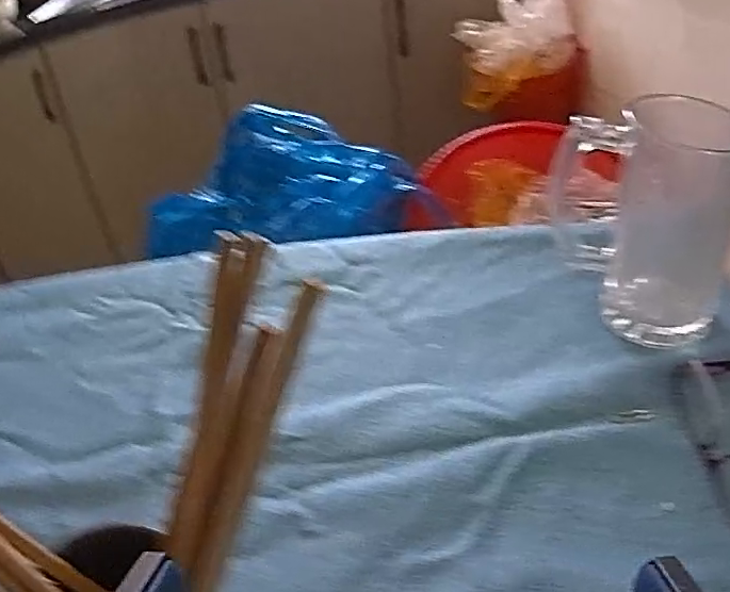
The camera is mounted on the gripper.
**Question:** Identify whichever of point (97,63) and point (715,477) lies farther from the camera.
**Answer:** The farther one is point (97,63).

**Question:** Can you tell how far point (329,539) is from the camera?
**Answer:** About 32.5 centimeters.

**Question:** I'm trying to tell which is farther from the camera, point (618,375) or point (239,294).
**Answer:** That would be point (618,375).

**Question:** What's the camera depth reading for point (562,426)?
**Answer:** About 36.3 centimeters from the camera.

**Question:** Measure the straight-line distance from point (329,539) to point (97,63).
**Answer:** Roughly 128.5 centimeters.

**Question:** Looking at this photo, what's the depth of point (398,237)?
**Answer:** The camera is 52.4 centimeters from point (398,237).

